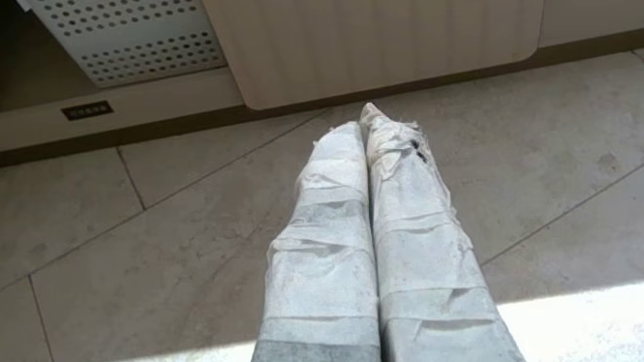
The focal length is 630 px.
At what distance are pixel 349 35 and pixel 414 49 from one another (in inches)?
3.68

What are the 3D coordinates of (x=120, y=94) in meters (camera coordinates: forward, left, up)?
(0.868, 0.284, 0.122)

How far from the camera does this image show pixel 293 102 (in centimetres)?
87.6

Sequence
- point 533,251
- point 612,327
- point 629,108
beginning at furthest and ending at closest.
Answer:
point 629,108 > point 533,251 > point 612,327

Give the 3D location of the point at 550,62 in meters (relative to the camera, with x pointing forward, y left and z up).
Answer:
(0.886, -0.326, 0.170)

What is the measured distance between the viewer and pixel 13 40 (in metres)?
1.03

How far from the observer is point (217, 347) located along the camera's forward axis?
2.463ft

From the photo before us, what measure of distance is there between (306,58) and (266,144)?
15.9 cm

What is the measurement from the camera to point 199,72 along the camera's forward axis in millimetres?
864

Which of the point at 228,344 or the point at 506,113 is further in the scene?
the point at 506,113

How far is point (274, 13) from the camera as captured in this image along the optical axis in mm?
746

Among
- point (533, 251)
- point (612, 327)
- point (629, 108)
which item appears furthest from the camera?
point (629, 108)

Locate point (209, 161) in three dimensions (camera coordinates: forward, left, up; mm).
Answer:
(914, 166, 30)

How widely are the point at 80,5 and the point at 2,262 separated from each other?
0.38 metres

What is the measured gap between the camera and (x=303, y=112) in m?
0.93

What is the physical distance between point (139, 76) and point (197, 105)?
0.318ft

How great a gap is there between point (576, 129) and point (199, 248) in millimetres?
528

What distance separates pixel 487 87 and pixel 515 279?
0.30 meters

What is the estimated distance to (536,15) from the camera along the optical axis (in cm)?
78.1

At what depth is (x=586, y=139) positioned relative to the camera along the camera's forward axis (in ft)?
2.66

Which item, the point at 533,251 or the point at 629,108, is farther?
the point at 629,108

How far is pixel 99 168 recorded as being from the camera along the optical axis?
94.6cm
